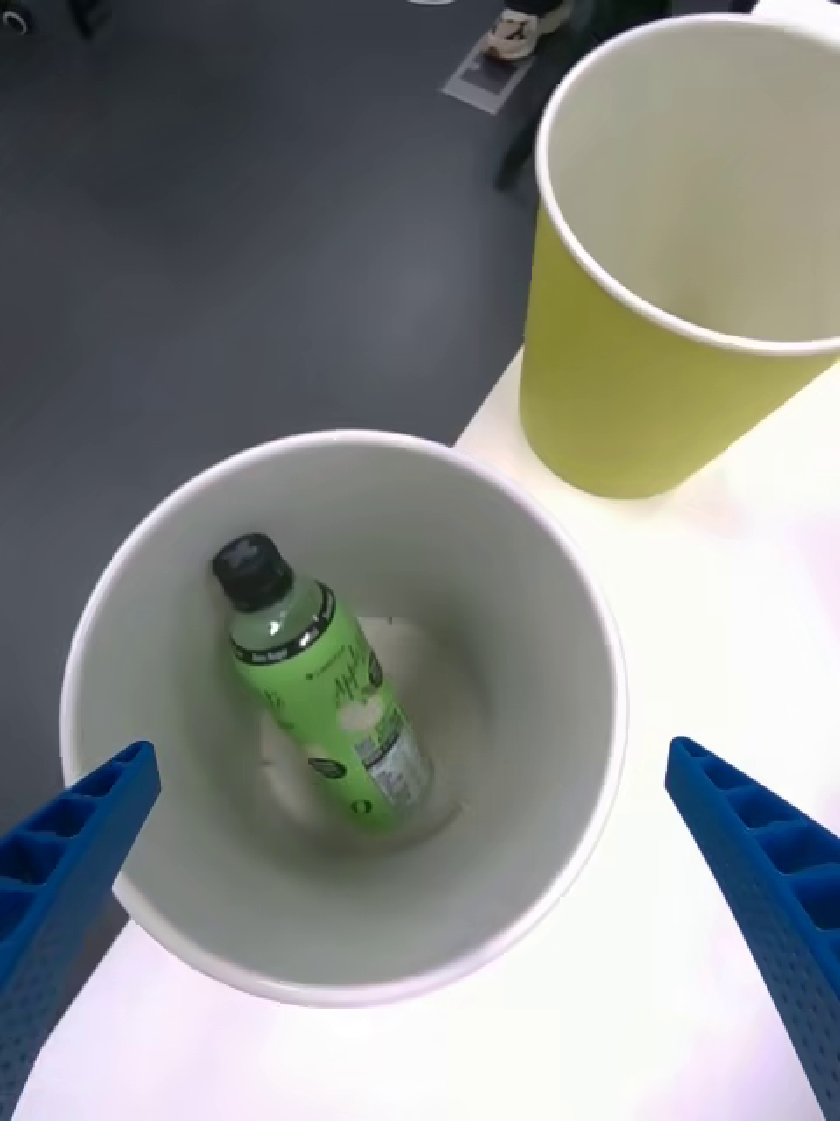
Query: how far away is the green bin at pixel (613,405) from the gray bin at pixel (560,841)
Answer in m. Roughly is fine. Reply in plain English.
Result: distance from the gray bin at pixel (560,841) to the green bin at pixel (613,405) is roughly 0.24 m
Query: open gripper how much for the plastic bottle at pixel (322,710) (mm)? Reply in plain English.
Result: A grasp on the plastic bottle at pixel (322,710) requires a jaw opening of about 59 mm.
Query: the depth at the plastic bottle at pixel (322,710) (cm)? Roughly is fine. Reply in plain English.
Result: The plastic bottle at pixel (322,710) has a depth from the camera of 33 cm.
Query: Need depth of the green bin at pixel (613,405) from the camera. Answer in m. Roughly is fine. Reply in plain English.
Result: Looking through the camera, the green bin at pixel (613,405) is about 0.39 m away.
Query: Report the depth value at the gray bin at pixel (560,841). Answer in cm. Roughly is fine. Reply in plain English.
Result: The range from the camera to the gray bin at pixel (560,841) is 25 cm.
